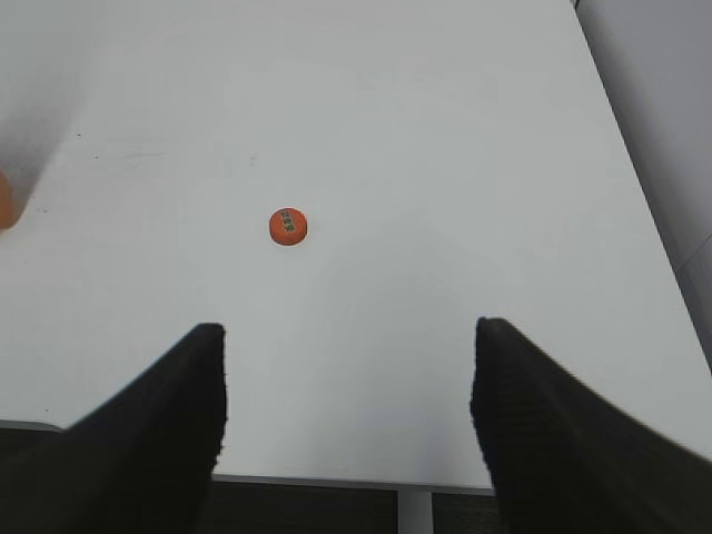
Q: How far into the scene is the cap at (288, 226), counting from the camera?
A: 41.9 cm
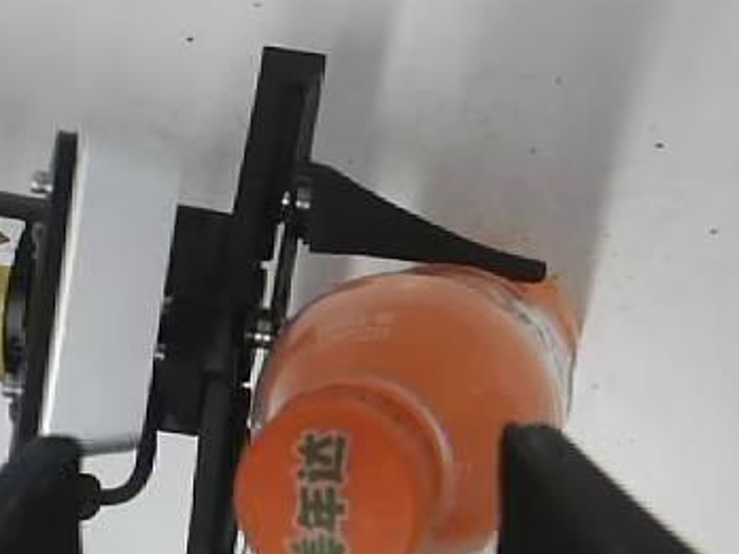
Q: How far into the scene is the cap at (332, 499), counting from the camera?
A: 14.7 cm
